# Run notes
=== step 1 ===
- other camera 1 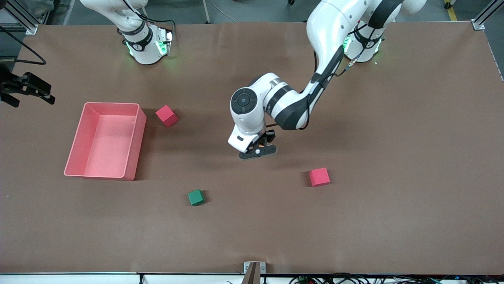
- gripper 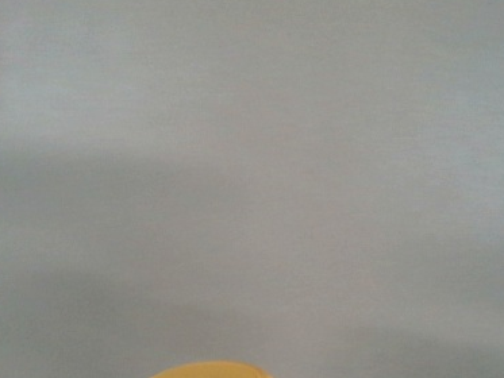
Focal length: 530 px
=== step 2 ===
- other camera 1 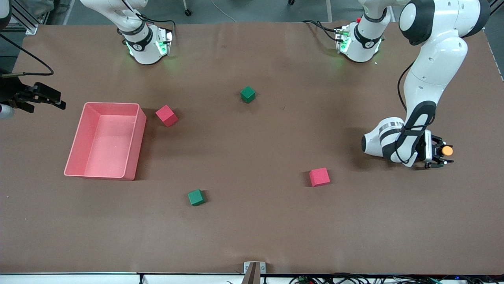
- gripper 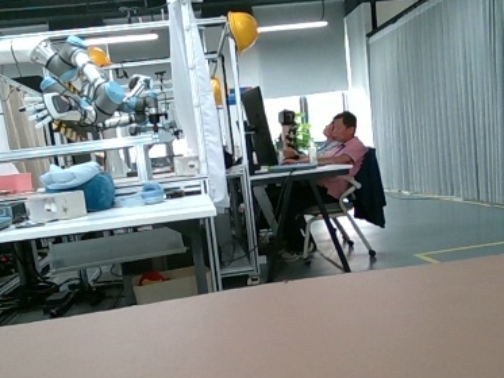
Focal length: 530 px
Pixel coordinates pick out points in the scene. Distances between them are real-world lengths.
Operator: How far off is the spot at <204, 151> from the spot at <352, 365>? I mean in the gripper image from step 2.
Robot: 1.961 m
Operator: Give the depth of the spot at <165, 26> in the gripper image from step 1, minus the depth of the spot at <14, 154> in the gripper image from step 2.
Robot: -2.034 m
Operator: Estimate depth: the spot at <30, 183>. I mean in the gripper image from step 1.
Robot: 0.285 m
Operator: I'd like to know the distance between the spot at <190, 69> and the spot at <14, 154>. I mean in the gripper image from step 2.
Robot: 0.859 m
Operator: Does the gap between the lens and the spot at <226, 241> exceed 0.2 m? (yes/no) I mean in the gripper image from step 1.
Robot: yes
